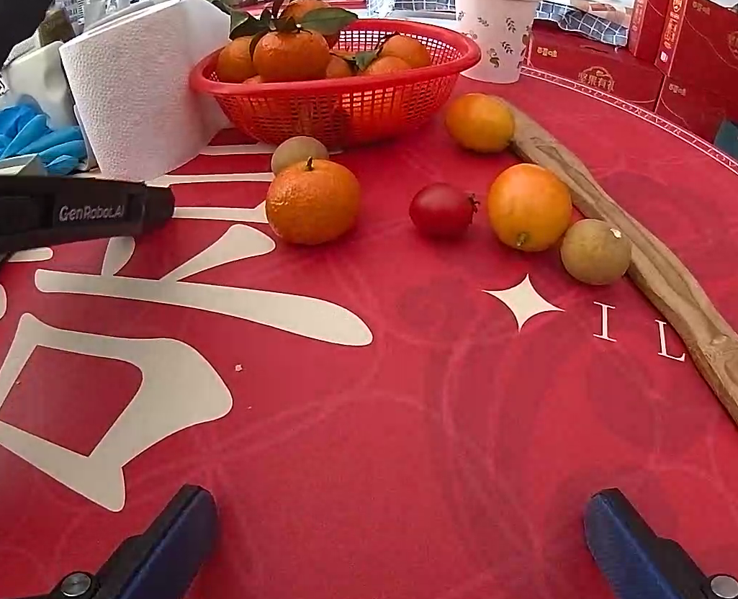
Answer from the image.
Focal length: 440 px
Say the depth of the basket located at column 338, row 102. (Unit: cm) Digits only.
19.6

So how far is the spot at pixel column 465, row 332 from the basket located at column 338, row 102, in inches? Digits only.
4.9

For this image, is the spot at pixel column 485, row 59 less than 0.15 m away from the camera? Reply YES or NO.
NO

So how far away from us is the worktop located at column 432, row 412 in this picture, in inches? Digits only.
5.0

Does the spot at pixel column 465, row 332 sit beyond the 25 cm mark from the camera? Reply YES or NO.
NO

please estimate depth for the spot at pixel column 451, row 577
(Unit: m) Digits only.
0.092

